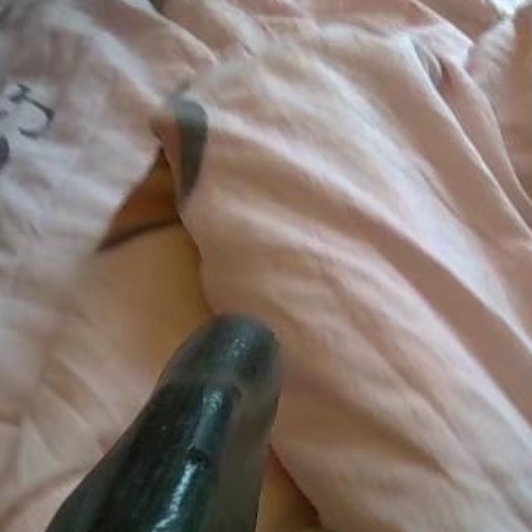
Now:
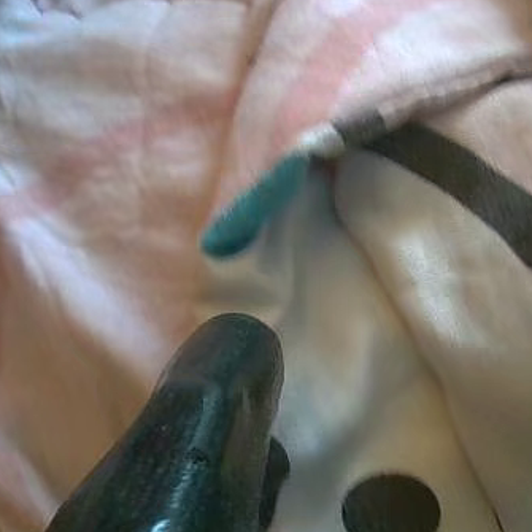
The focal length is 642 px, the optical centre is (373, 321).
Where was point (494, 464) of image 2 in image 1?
out of view
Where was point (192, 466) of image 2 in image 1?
on the gripper
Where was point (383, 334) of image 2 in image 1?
out of view
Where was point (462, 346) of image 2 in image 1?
out of view
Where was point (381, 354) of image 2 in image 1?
out of view
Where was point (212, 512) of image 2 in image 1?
on the gripper
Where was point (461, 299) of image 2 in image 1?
out of view
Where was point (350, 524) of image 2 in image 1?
out of view
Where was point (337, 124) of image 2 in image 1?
out of view
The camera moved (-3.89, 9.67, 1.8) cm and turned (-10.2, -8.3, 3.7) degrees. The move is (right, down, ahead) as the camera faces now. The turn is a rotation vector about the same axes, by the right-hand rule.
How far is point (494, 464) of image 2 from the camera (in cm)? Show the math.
In image 1: out of view, so can't triangulate
Depth by eye ≈ 12.1 cm
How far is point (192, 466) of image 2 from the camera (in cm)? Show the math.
In image 1: it moves with the camera, so can't triangulate
Depth by eye ≈ 6.4 cm
